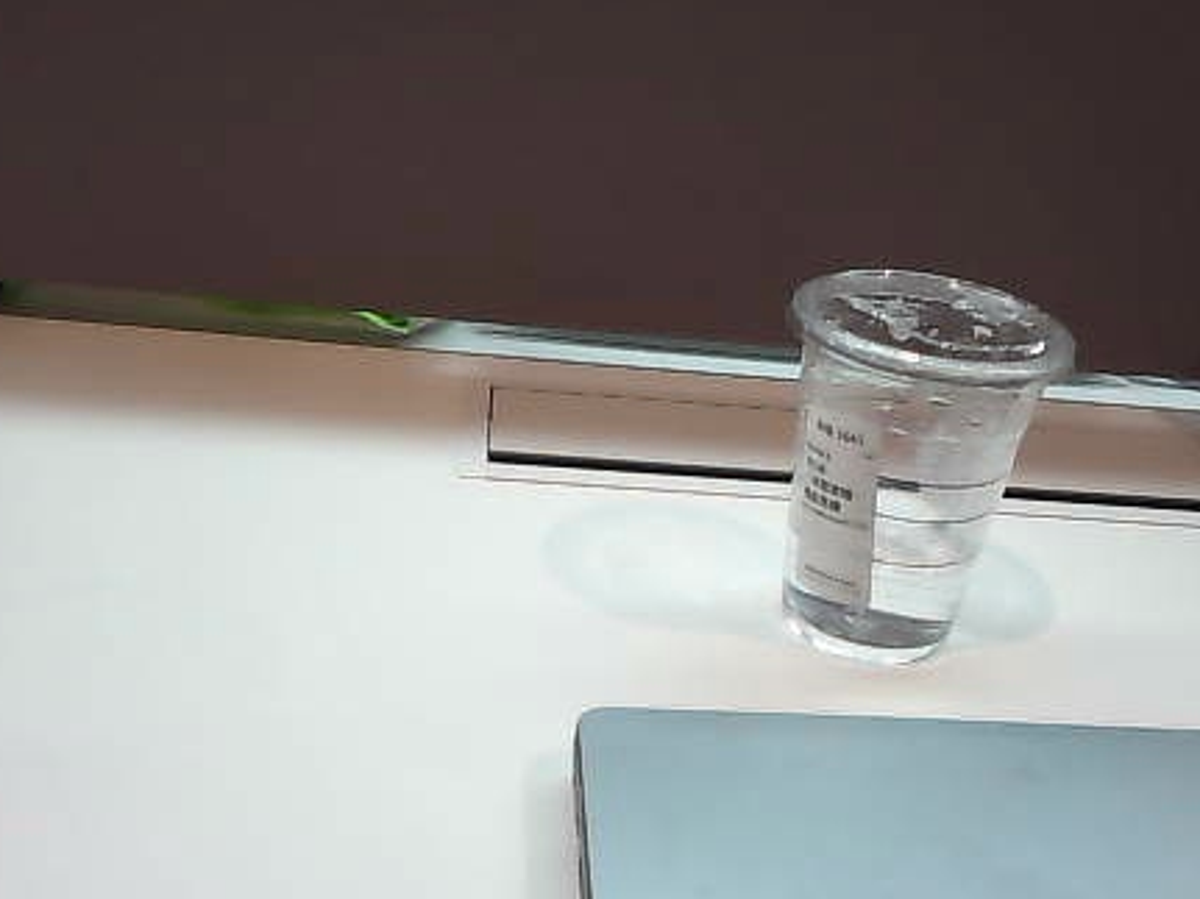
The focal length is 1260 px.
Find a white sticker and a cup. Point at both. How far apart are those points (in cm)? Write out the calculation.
White sticker: at (839, 443), depth ≈ 42.1 cm
Cup: at (925, 368), depth ≈ 39.5 cm
Difference across the image ≈ 3.2 cm
Depth difference = 42.1 − 39.5 = 2.6 cm
Distance = √(difference across the image² + depth difference²) = √(3.2² + 2.6²) = 4.1 cm
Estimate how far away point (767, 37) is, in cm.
61.1
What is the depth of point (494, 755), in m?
0.382
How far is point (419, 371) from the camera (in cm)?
65.3
